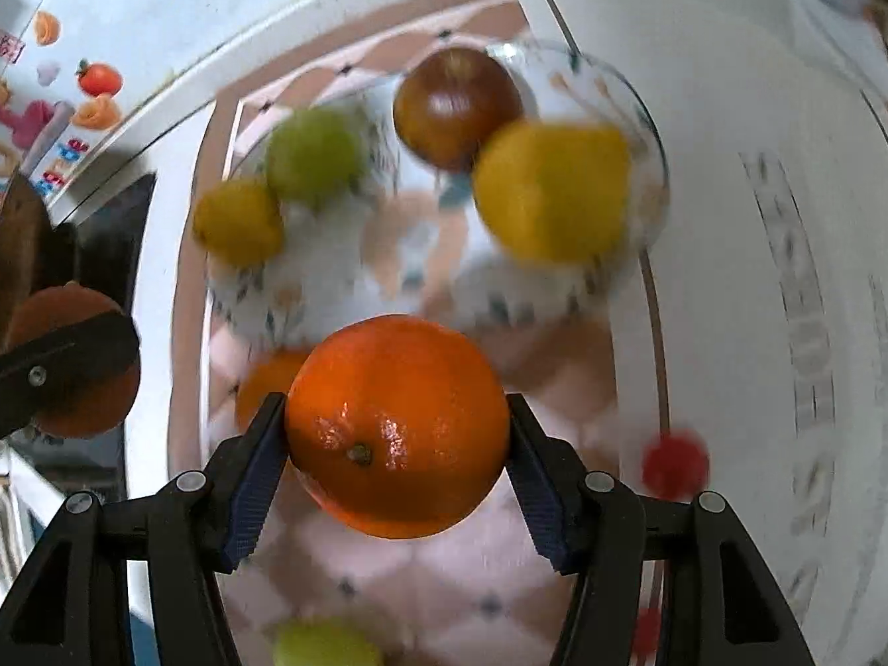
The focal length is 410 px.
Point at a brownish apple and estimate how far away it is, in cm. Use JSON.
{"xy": [456, 104], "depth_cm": 16.1}
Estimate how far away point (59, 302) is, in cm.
9.9
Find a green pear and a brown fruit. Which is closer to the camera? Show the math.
Green pear: pixel (314, 157), depth ~ 20.9 cm
Brown fruit: pixel (79, 409), depth ~ 9.4 cm
Compare the depths: 9.4 < 20.9
Closer: brown fruit
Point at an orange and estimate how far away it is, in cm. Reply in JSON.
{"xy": [398, 425], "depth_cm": 8.3}
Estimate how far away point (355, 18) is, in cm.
29.5
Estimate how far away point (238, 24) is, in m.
0.296
